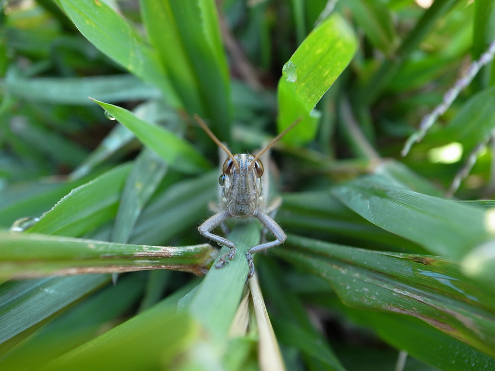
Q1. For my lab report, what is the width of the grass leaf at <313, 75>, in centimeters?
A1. 0.8 centimeters

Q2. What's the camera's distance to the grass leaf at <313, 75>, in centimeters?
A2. 5.8 centimeters

